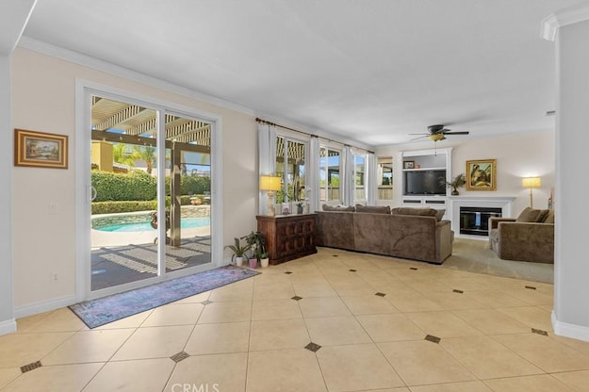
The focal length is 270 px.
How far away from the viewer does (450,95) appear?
14.6 feet

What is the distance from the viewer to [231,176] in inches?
190

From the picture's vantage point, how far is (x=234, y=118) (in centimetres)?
488

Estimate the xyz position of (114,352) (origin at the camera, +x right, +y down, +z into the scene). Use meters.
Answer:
(-1.44, 1.25, 2.14)

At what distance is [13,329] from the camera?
2.44m

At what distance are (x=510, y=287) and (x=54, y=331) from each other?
5.23 metres

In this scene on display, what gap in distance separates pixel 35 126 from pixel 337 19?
3.26 m

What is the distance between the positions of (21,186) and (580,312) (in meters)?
5.44

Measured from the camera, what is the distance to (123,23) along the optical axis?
2.50 m

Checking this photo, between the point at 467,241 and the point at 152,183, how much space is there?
7.39 metres

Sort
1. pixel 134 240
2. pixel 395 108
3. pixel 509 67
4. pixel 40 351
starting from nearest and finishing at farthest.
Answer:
pixel 40 351 < pixel 509 67 < pixel 134 240 < pixel 395 108

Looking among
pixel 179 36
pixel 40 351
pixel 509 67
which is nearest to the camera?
pixel 40 351

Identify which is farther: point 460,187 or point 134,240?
point 460,187

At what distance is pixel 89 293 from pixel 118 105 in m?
2.39

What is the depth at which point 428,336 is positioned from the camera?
7.85ft

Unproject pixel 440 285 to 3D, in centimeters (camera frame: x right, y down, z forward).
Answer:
(201, 124, 371)

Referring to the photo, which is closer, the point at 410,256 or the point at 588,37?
the point at 588,37

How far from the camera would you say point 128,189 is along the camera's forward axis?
3682 millimetres

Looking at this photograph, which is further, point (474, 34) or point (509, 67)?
point (509, 67)

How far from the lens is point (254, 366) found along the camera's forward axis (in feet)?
6.49

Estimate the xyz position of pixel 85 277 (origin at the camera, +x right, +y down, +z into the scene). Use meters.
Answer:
(-2.46, 0.96, 3.15)

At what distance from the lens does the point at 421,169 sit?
8579 millimetres

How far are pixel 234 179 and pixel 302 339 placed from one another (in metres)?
3.18
